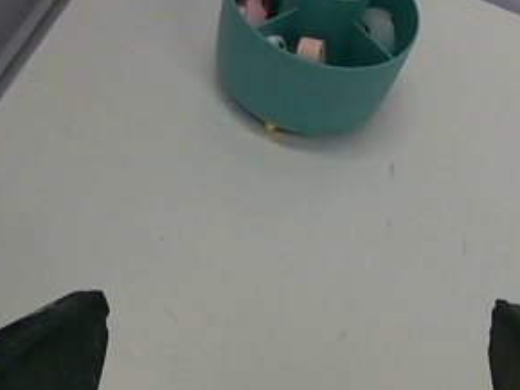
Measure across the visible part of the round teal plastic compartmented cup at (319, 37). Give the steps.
Real size ~ 13.5 cm
Opposite edges: (222, 5), (401, 64)
Size in the image = sqrt((401 - 222)**2 + (64 - 5)**2) = 188 px
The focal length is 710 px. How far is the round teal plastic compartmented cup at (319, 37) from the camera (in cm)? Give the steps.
Depth = focal length * real size / size in the image = 710 * 13.5 / 188 = 51.0 cm
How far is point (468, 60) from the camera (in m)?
0.68
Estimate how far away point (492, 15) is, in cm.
72.3
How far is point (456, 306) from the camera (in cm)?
52.5
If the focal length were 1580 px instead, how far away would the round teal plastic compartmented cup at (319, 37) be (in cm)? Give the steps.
Depth = focal length * real size / size in the image = 1580 * 13.5 / 188 = 113.5 cm
